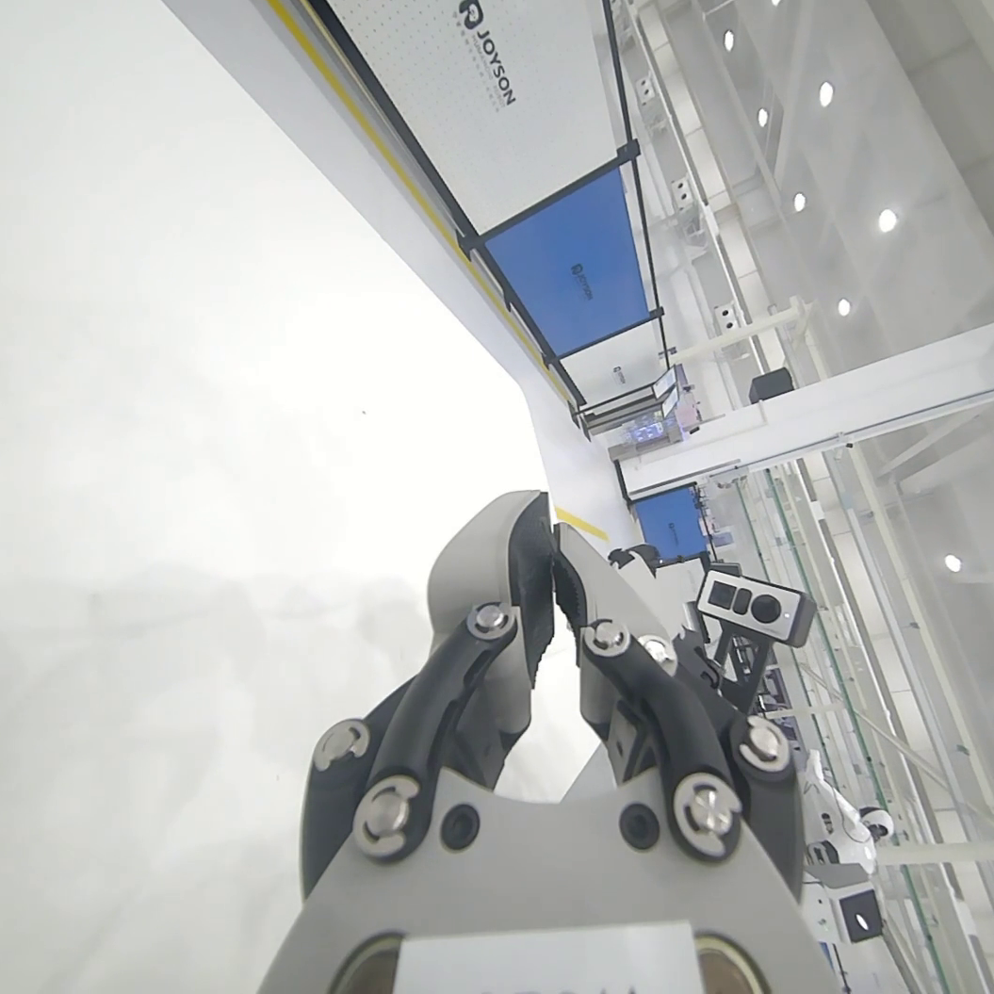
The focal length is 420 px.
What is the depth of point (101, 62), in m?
0.196
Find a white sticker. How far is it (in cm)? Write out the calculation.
Pixel: (626, 957)
Edges: (399, 958), (695, 958)
Apparent size = 695 − 399 = 296 px
True size ≈ 3.4 cm
Distance = focal length × true size / apparent size = 420 × 3.4 / 296 = 4.8 cm
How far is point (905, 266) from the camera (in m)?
3.096
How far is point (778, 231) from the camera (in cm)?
444.8
